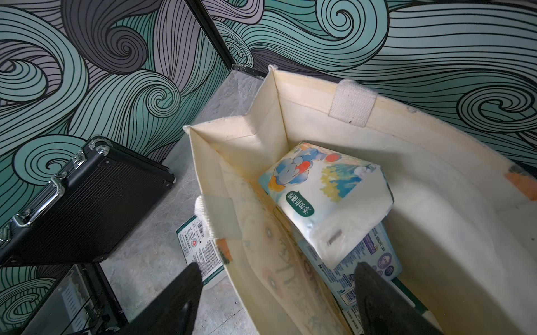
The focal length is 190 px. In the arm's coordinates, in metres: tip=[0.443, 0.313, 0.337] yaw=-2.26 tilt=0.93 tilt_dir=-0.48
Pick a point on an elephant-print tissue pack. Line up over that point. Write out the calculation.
Elephant-print tissue pack: pixel (325, 191)
Going straight down, the gripper lands at: (319, 263)
Offset right in the picture ≈ 0.029 m
Offset up in the picture ≈ 0.060 m
Picture right, in the arm's axes = (cos(yaw), sin(yaw)) = (cos(-2.26), sin(-2.26)) = (-0.636, -0.772)
Picture up, in the arm's axes = (-sin(yaw), cos(yaw)) = (0.772, -0.636)
Move = offset right × picture right + offset up × picture up = 0.029 × (-0.636, -0.772) + 0.060 × (0.772, -0.636) = (0.028, -0.061) m
New position = tip + move = (0.443, 0.313) + (0.028, -0.061) = (0.471, 0.252) m
Distance to move = √(0.028² + (-0.061)²) = 0.067 m
Lined up to begin with (within 0.02 m)? 0.067 ≥ 0.02, so no
